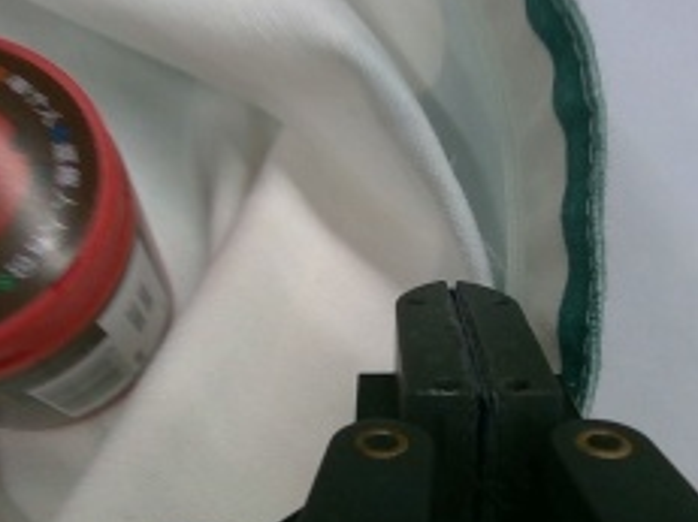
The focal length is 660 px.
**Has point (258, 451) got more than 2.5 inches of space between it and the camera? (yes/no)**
yes

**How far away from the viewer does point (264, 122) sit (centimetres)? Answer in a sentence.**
Point (264, 122) sits 18.7 centimetres from the camera.

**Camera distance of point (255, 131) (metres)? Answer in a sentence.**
The depth of point (255, 131) is 0.188 metres.

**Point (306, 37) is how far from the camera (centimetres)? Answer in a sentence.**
The camera is separated from point (306, 37) by 14.0 centimetres.

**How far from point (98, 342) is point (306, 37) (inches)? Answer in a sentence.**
The actual distance between point (306, 37) and point (98, 342) is close to 3.0 inches.

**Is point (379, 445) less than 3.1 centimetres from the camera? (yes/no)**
no

